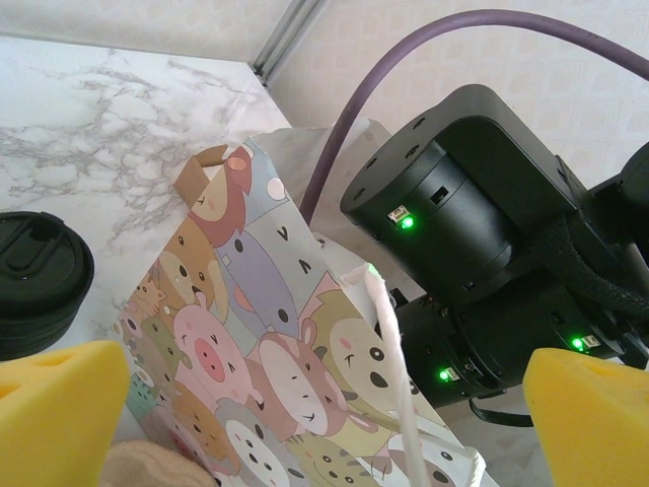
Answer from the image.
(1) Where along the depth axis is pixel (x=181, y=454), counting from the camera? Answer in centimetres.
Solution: 29.1
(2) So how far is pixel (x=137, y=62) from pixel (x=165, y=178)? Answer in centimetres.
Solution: 19.8
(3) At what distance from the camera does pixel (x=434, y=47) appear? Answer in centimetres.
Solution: 60.1
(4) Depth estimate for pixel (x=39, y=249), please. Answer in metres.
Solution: 0.271
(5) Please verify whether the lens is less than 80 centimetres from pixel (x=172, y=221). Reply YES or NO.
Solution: YES.
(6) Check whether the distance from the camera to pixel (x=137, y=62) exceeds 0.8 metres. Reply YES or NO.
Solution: NO.
